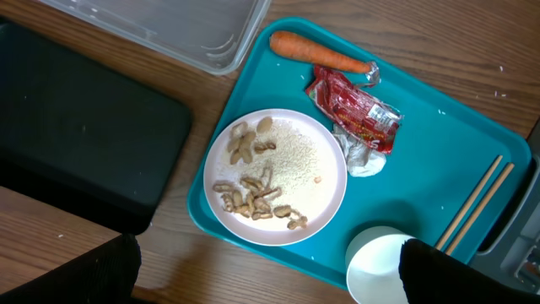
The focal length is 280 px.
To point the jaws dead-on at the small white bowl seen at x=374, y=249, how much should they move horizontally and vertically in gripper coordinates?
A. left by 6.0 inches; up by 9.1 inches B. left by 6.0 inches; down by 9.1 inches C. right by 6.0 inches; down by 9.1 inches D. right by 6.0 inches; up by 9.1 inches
C
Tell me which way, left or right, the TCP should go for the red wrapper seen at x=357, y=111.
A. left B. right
B
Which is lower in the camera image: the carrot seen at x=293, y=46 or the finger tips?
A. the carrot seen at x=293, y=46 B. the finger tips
B
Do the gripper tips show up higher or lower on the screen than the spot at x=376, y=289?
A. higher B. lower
A
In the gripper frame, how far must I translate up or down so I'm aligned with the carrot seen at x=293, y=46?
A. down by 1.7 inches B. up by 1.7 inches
B
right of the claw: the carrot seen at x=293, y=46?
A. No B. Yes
B
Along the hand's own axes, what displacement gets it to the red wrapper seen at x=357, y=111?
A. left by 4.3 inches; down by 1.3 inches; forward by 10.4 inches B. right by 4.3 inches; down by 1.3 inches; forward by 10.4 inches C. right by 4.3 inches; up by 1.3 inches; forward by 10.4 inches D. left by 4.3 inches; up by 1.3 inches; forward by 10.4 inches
B
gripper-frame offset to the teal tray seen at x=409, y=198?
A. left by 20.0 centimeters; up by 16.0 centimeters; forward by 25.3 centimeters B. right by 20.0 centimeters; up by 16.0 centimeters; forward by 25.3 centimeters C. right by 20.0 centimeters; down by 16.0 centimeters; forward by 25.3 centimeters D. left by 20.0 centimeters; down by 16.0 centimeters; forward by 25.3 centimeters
C
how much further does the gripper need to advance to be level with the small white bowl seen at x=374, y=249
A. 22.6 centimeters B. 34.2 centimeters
A
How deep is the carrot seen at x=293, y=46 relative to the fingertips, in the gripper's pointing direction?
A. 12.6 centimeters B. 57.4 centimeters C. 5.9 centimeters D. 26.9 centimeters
D
